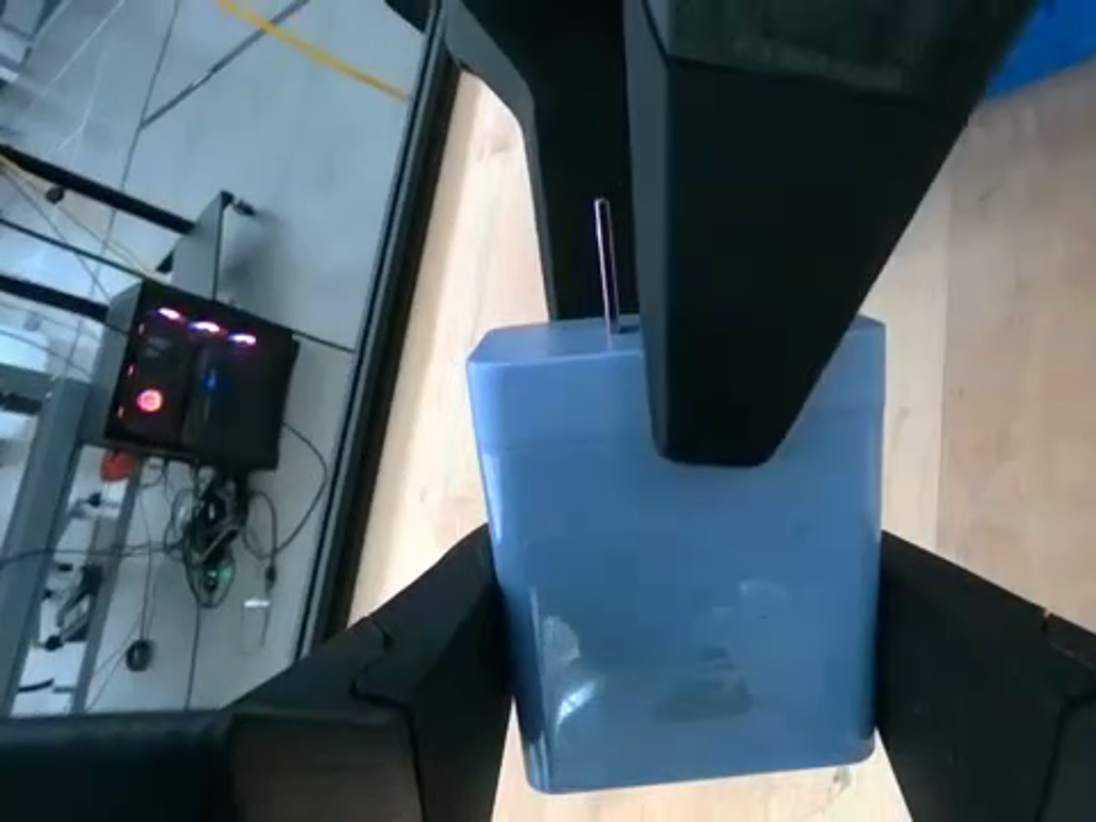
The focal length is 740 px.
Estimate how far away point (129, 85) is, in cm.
391.8
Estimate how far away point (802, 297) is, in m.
0.065
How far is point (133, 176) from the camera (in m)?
4.045
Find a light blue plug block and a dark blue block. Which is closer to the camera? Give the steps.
Light blue plug block: pixel (686, 571), depth ≈ 8.0 cm
Dark blue block: pixel (1051, 42), depth ≈ 21.3 cm
Comparison: 8.0 < 21.3
Answer: light blue plug block
